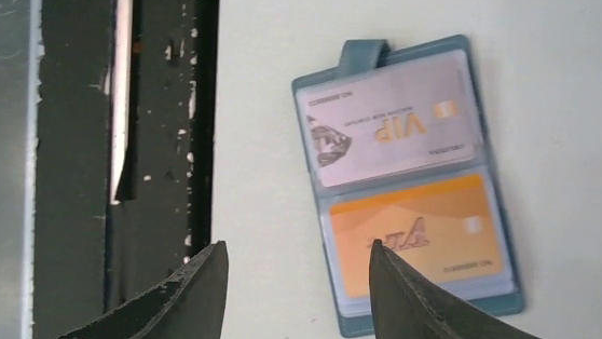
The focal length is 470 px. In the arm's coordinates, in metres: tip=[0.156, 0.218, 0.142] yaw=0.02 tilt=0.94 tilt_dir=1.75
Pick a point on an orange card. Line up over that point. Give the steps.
Orange card: at (429, 219)
Spot straight below the gripper: (343, 239)
Offset right in the picture ≈ 0.048 m
Offset up in the picture ≈ 0.011 m
Picture right, in the arm's axes = (cos(yaw), sin(yaw)) = (cos(0.02), sin(0.02)) = (1.000, 0.020)
Picture up, in the arm's axes = (-sin(yaw), cos(yaw)) = (-0.020, 1.000)
Move = offset right × picture right + offset up × picture up = 0.048 × (1.000, 0.020) + 0.011 × (-0.020, 1.000) = (0.048, 0.012) m
Target = tip + move = (0.156, 0.218) + (0.048, 0.012) = (0.204, 0.230) m
Distance to move = √(0.048² + 0.012²) = 0.049 m
Lined up to begin with (within 0.02 m)? 0.049 ≥ 0.02, so no
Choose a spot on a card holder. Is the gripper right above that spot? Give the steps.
Card holder: at (400, 170)
Spot straight below the gripper: (343, 239)
Offset right in the picture ≈ 0.033 m
Offset up in the picture ≈ 0.039 m
Picture right, in the arm's axes = (cos(yaw), sin(yaw)) = (cos(0.02), sin(0.02)) = (1.000, 0.020)
Picture up, in the arm's axes = (-sin(yaw), cos(yaw)) = (-0.020, 1.000)
Move = offset right × picture right + offset up × picture up = 0.033 × (1.000, 0.020) + 0.039 × (-0.020, 1.000) = (0.032, 0.040) m
Target = tip + move = (0.156, 0.218) + (0.032, 0.040) = (0.188, 0.258) m
Distance to move = √(0.032² + 0.040²) = 0.051 m
Lined up (within 0.02 m)? 0.051 ≥ 0.02, so no
